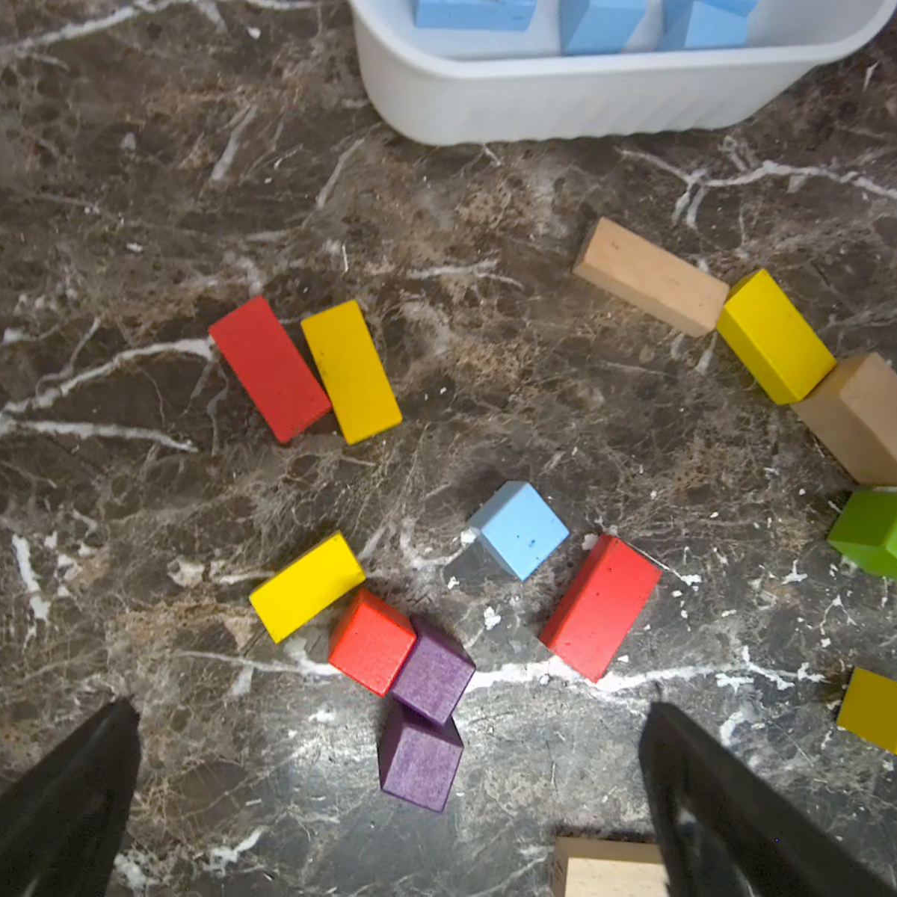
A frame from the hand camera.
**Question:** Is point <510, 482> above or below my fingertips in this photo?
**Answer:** above

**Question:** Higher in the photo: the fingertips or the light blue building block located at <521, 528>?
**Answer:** the light blue building block located at <521, 528>

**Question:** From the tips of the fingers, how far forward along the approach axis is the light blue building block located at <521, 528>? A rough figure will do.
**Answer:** 12 centimeters

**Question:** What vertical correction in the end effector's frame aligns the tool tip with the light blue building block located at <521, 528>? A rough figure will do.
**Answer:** down: 4 centimeters

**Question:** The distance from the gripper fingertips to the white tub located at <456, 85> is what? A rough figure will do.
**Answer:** 22 centimeters

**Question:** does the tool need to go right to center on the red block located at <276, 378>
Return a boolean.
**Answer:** false

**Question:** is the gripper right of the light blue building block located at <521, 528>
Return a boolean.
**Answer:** false

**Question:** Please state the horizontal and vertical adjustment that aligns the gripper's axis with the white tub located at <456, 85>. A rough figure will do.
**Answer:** right: 3 centimeters, then up: 12 centimeters

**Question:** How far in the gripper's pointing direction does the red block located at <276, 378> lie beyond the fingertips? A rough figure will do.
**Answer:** 16 centimeters

